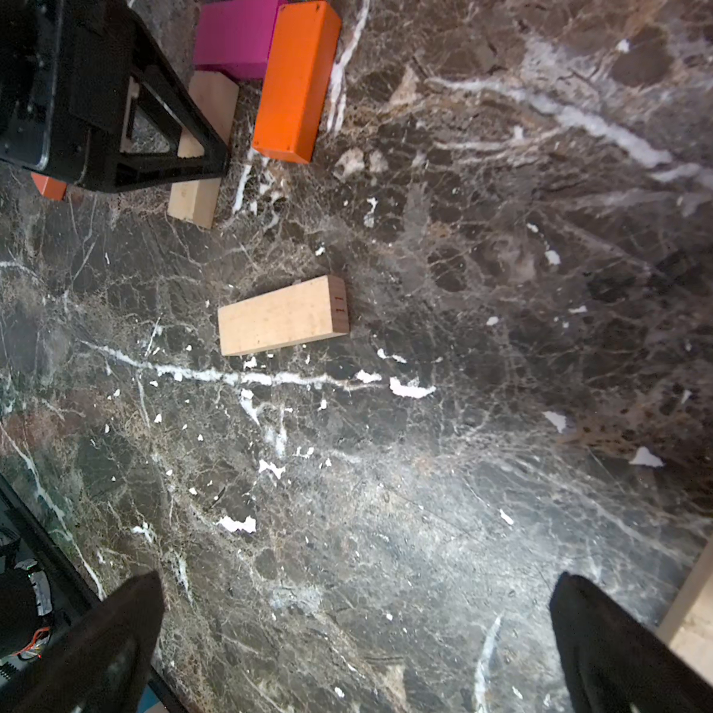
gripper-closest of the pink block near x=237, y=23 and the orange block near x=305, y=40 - The orange block.
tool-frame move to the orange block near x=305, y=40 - 24 mm left, 131 mm up, 162 mm forward.
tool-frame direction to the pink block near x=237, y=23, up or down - Up.
